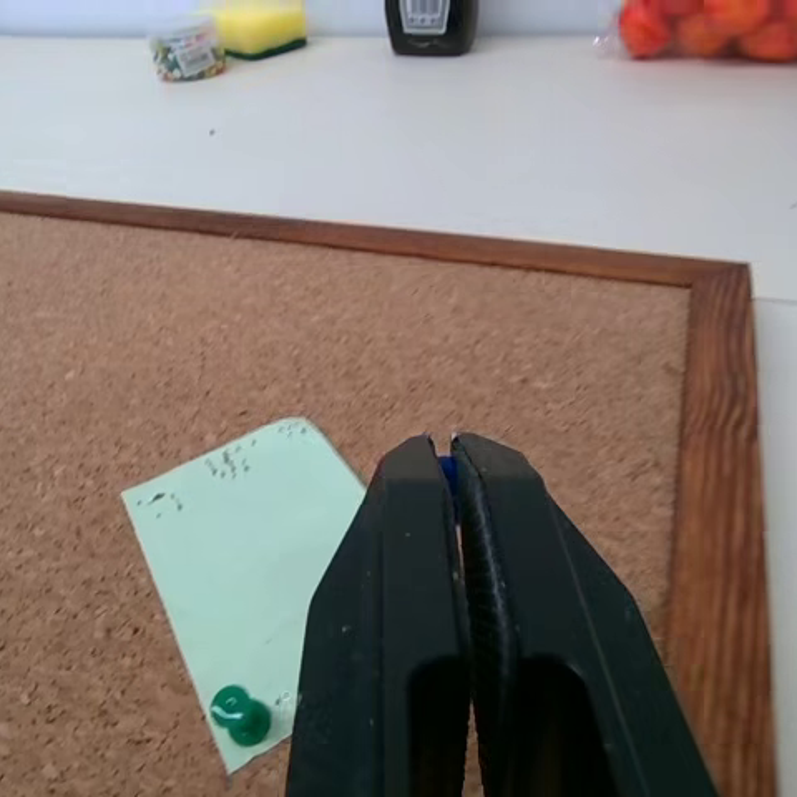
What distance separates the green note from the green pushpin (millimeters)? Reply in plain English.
They're about 38 mm apart.

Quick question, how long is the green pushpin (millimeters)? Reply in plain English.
My estimate is 12 mm.

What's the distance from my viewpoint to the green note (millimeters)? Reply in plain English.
Looks like 143 mm.

